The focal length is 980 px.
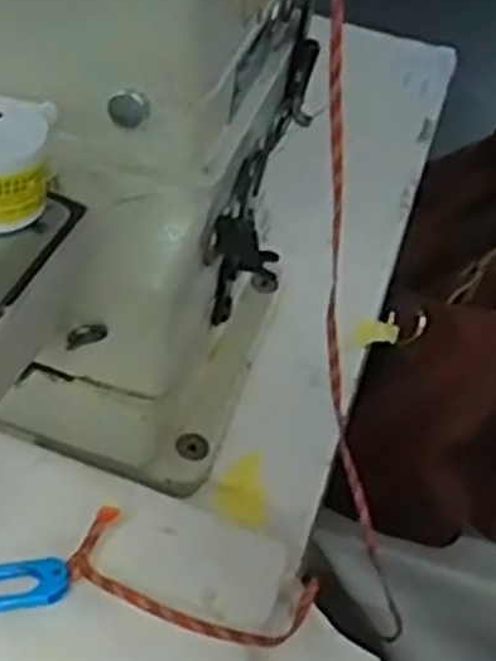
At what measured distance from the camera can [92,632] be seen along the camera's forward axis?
36.3 centimetres

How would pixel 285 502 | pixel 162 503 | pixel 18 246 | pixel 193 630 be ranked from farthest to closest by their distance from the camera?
pixel 285 502 > pixel 162 503 > pixel 193 630 > pixel 18 246

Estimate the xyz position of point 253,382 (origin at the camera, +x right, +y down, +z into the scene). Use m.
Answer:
(0.002, 0.026, 0.494)

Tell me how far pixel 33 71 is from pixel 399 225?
33.5cm

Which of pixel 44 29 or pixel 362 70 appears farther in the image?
pixel 362 70

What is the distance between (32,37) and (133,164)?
0.184ft

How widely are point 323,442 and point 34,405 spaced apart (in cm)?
14.4

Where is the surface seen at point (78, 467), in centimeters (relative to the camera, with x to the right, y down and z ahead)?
(-7.3, 5.9, 41.6)

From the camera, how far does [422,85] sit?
2.415ft

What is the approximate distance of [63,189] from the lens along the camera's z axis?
1.131 ft

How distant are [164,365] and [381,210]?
271 mm

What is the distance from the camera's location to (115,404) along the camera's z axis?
16.09 inches

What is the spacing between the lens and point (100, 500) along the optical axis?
0.40m

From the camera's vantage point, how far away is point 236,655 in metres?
0.38

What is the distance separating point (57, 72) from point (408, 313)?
11.48 inches

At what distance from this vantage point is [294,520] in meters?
0.45

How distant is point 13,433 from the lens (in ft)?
1.43

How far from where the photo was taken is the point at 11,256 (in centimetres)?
31.2

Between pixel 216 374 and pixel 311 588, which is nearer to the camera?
pixel 311 588

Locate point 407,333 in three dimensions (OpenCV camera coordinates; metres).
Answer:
(0.090, 0.002, 0.562)

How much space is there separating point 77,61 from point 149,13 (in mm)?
33

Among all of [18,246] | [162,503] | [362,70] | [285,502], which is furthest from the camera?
[362,70]

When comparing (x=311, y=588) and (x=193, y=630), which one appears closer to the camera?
(x=193, y=630)
